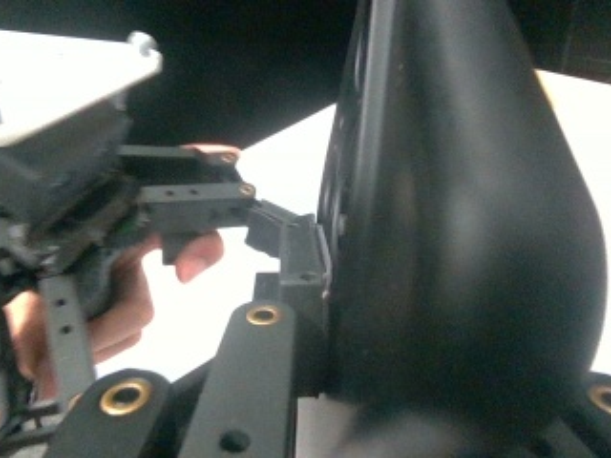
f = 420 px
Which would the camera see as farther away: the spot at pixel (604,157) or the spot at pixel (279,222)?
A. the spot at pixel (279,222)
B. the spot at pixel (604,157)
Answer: B. the spot at pixel (604,157)
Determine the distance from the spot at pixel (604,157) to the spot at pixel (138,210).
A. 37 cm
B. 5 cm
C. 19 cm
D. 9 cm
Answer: A. 37 cm
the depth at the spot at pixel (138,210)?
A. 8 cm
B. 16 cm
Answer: B. 16 cm
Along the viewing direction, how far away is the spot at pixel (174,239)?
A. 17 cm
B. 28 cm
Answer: A. 17 cm
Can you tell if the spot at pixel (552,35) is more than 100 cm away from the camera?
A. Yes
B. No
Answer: A. Yes
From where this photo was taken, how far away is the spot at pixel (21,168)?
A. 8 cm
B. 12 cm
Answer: B. 12 cm
